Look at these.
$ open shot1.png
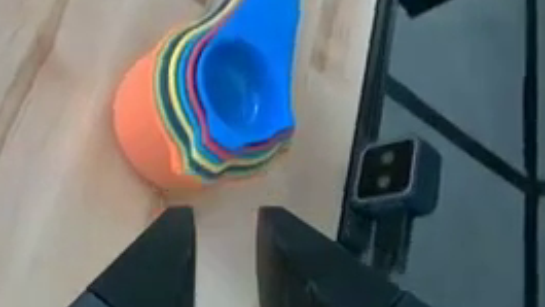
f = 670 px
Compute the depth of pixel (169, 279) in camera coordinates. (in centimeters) 8 centimetres.
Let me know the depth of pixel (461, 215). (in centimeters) 195 centimetres.
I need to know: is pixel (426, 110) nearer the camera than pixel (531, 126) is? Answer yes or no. Yes.
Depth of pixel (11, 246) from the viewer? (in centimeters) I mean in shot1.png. 30 centimetres.
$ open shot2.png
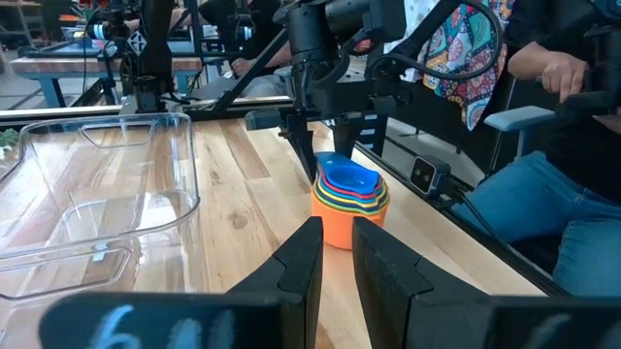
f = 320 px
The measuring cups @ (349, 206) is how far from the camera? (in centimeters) 31 centimetres.
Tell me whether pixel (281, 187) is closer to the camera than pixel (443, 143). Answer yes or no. Yes.
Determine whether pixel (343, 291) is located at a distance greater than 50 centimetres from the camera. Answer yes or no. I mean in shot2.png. No.
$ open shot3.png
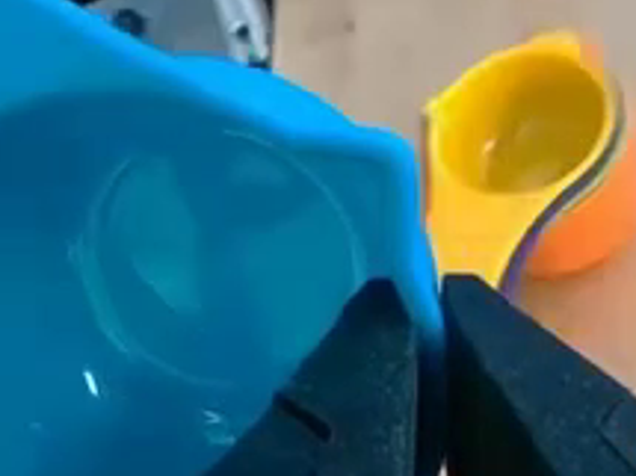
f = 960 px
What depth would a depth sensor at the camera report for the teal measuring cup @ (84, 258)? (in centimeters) 12 centimetres.
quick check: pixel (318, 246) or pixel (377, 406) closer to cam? Pixel (377, 406).
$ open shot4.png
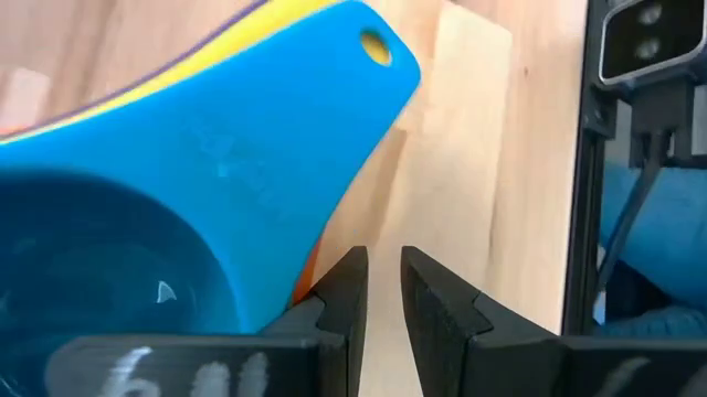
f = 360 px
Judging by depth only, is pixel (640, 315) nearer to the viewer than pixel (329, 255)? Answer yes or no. No.
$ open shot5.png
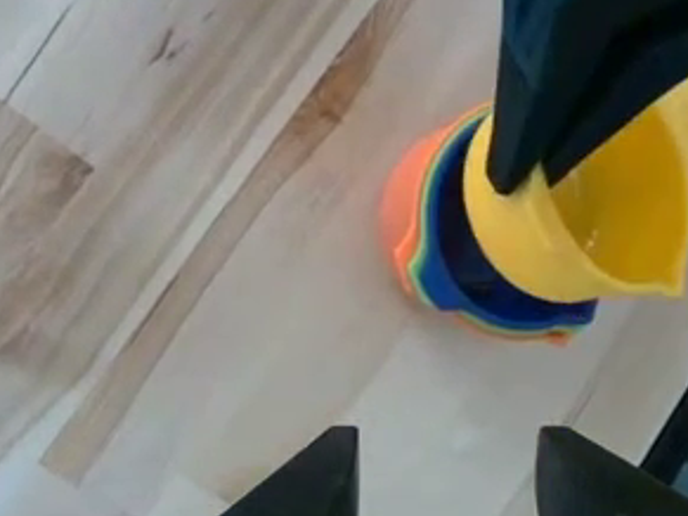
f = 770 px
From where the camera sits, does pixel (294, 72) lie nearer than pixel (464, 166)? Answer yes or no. No.
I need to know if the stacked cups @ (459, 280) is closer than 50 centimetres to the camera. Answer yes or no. Yes.
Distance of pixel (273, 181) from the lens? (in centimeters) 30 centimetres.
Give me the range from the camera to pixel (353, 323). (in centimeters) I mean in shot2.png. 26 centimetres.
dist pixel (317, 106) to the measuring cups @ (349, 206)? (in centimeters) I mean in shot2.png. 12 centimetres.
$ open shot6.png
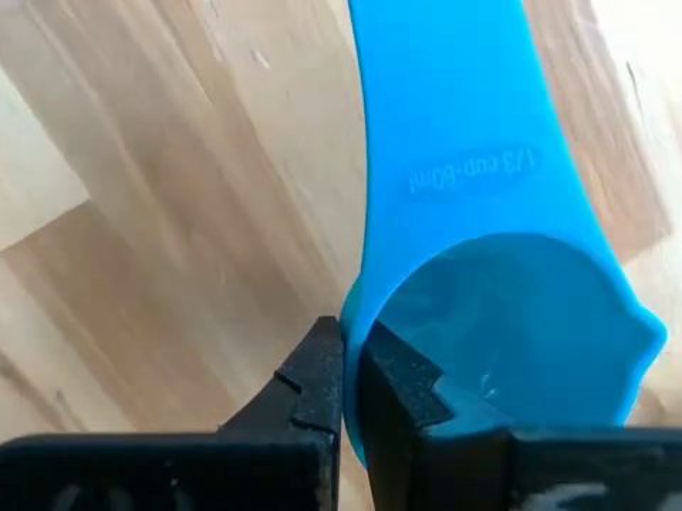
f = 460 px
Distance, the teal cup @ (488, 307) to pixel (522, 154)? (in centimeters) 5 centimetres.
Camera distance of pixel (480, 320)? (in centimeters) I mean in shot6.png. 12 centimetres.
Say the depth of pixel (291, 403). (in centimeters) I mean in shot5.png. 30 centimetres.
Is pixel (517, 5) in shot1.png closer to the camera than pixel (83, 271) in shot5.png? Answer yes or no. No.
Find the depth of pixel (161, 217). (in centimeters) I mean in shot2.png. 38 centimetres.
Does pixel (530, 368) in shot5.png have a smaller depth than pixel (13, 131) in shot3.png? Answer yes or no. No.
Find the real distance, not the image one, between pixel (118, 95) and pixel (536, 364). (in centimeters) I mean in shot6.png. 13 centimetres.
